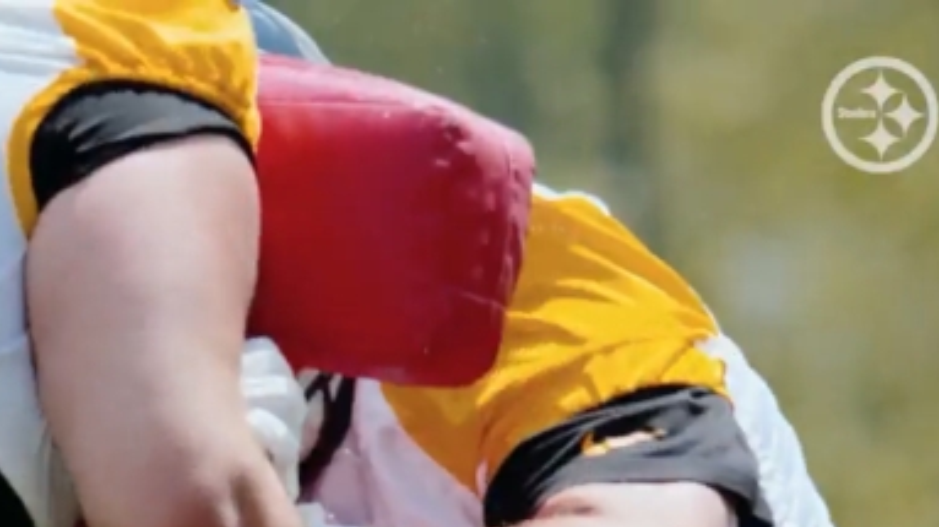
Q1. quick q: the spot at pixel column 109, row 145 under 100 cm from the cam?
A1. no

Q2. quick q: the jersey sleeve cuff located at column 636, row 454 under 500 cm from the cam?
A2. yes

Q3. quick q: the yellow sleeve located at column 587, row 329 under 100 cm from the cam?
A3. no

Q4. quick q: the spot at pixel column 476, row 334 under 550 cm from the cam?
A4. yes

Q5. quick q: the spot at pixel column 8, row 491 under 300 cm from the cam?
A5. yes

